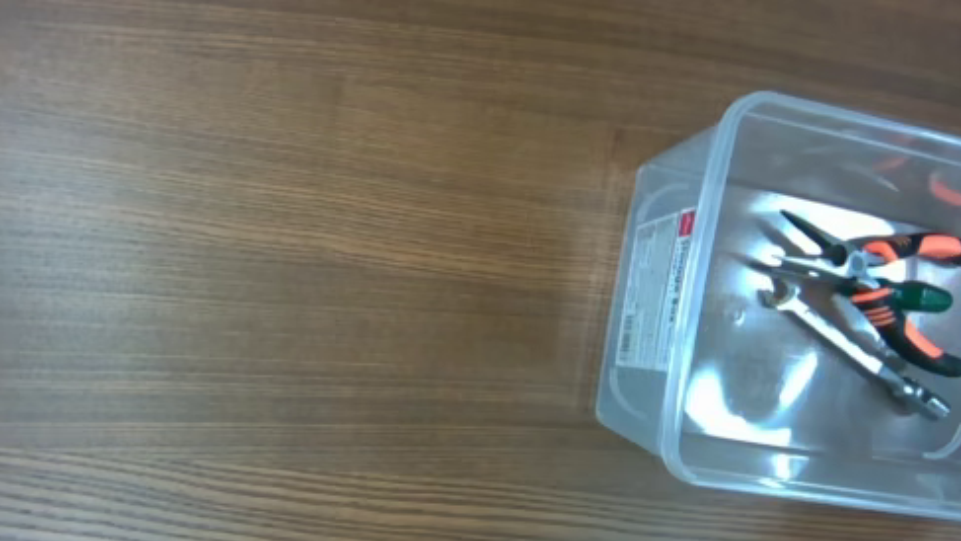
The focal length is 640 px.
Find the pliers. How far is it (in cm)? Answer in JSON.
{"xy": [883, 297], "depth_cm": 40.1}
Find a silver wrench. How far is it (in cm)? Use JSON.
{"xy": [778, 297], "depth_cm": 40.7}
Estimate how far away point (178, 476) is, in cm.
35.7
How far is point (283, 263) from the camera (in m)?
0.357
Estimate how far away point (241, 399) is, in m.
0.359
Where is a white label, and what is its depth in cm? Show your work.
Pixel: (664, 235)
Edges: (640, 367), (667, 216)
Size in the image = √((667 - 640)² + (367 - 216)²) = 153 px
Real size ≈ 8.2 cm
Depth = focal length × real size / size in the image = 640 × 8.2 / 153 = 34.3 cm
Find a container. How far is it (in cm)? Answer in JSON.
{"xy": [729, 393], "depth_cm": 40.8}
